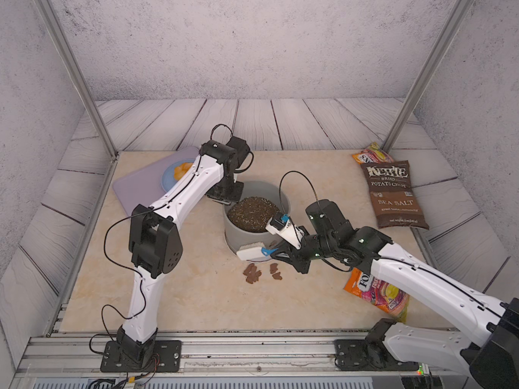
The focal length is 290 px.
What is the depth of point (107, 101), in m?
1.083
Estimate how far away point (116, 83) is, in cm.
102.9
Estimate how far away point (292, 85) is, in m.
1.034
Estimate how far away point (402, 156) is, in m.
1.181
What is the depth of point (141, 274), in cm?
57.8
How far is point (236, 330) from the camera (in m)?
0.813
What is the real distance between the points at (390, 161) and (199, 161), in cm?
89.8
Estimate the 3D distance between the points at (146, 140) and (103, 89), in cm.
26.5
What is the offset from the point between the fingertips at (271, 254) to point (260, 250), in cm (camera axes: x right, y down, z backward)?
-2.6, -0.6, -2.0
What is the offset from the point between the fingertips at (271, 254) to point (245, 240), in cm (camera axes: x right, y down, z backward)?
-6.6, -2.4, -5.0
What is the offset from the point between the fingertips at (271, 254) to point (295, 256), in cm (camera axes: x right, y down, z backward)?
4.4, -2.2, 9.7
